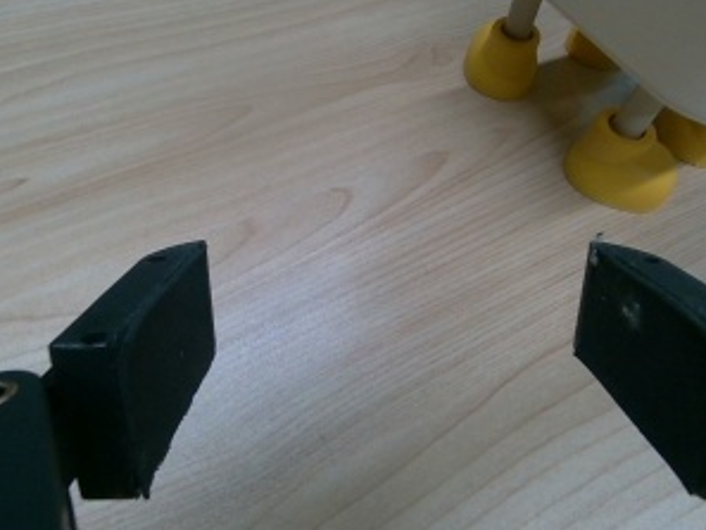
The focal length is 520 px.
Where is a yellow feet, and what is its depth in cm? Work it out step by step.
Location: (500, 62)
Edges: (470, 51), (536, 70)
Span in the image = sqrt((536 - 470)**2 + (70 - 51)**2) = 69 px
Physical span ~ 3.3 cm
Depth = focal length * physical span / span in the image = 520 * 3.3 / 69 = 24.9 cm
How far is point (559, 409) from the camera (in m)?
0.172
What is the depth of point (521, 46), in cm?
23.7
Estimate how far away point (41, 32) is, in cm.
25.5
